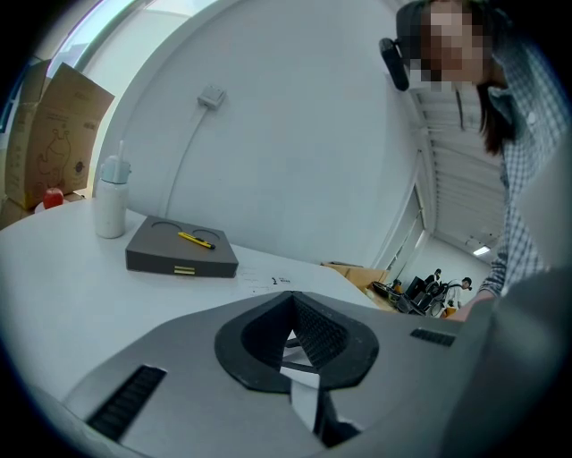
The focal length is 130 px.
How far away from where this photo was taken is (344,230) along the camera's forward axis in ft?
3.157

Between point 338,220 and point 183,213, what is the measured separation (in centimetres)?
87.9

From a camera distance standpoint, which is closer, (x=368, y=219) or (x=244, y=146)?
(x=244, y=146)

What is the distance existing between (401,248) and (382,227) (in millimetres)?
2135

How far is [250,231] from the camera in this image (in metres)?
0.635

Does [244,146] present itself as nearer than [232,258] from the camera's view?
No

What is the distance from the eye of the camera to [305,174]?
2.139 ft

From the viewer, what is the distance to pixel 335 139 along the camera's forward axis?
25.39 inches

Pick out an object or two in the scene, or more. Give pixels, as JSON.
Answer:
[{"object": "cord", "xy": [182, 160]}, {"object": "socket box", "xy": [213, 97]}]

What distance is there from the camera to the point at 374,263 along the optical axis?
1.491 m

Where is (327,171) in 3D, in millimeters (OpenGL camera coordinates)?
(217, 317, -702)

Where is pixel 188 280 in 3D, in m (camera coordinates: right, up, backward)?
(-0.212, -0.111, -0.234)

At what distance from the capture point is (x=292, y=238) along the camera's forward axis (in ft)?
2.516

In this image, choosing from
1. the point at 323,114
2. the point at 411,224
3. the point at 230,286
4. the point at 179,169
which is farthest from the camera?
the point at 411,224

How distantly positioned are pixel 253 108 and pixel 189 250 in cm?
57.1

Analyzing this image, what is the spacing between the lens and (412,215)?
88.24 inches

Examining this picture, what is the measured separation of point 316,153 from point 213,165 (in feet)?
1.621

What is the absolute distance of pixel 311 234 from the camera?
0.823 metres
